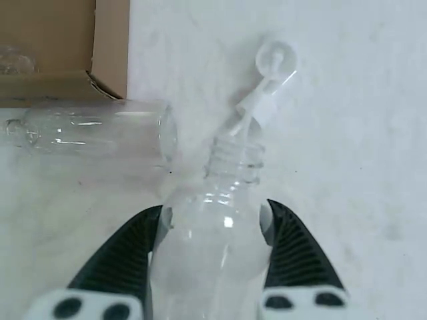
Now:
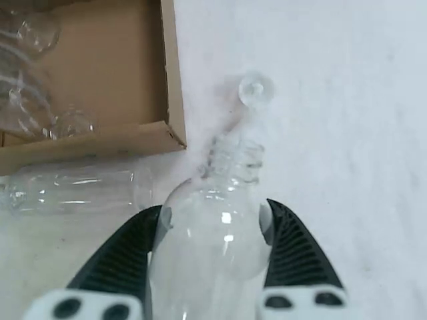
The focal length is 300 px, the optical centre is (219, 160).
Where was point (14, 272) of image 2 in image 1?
[28, 211]
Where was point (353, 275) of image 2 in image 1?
[377, 241]
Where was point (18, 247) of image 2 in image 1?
[32, 186]
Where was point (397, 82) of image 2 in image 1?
out of view
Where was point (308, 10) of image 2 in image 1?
out of view
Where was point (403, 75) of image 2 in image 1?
out of view
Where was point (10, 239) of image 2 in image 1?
[24, 177]
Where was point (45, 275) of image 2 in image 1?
[60, 216]
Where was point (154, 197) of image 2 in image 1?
[176, 146]
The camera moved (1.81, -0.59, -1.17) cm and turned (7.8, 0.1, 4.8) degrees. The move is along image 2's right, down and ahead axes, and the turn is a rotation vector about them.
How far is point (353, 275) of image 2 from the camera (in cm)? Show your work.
Match in image 1: (377, 241)
Lens distortion: small
Without the rotation = (377, 241) rotated by (-7.8, -0.1, -4.8) degrees = (392, 272)
Shift in x = 392 − 353 = 39 px
Pixels from centre = 392 − 219 = 173 px
Depth = (focal length × move right − pixels from centre × move ahead) / shift = (300 × 1.81 − 173 × (-1.17)) / 39 = (543 − (-202.41)) / 39 = 745.41 / 39 = 19.1 cm
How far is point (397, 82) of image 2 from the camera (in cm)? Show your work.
Match in image 1: out of view, so can't triangulate
Depth by eye ≈ 21.4 cm
